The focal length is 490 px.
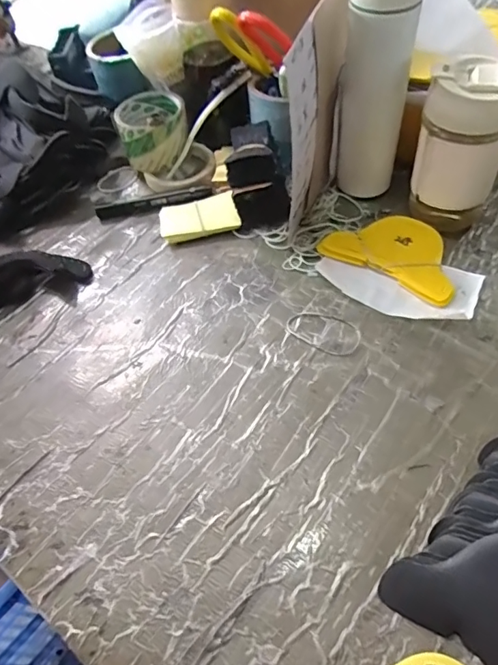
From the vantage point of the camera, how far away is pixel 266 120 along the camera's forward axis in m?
0.542

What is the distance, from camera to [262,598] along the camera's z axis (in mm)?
335

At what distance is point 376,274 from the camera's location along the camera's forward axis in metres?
0.496

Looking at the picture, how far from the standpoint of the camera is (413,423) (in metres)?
0.402

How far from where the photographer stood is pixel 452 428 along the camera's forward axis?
395 mm

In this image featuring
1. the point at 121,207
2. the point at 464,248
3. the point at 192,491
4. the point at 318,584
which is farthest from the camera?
the point at 121,207

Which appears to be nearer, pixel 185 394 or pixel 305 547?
pixel 305 547

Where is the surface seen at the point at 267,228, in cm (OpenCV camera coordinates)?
(2.1, -11.9, 55.5)

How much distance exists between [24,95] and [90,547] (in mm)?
555

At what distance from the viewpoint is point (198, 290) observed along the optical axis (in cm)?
51.6

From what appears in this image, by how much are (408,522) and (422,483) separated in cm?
3.3

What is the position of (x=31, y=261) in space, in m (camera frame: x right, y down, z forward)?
(-0.240, -0.078, 0.538)

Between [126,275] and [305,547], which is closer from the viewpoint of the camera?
[305,547]

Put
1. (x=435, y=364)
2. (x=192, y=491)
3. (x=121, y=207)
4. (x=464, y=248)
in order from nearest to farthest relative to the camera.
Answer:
(x=192, y=491) → (x=435, y=364) → (x=464, y=248) → (x=121, y=207)

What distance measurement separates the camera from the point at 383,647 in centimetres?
31.1

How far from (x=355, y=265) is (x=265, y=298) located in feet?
0.329

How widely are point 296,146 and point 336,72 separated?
0.109 meters

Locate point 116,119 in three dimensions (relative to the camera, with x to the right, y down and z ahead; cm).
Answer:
(-16.1, -25.7, 58.9)

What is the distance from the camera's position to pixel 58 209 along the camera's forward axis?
60.7 centimetres

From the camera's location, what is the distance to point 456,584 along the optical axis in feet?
1.031

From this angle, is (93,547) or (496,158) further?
(496,158)

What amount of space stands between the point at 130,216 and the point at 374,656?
507 mm

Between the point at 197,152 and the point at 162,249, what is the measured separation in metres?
0.173
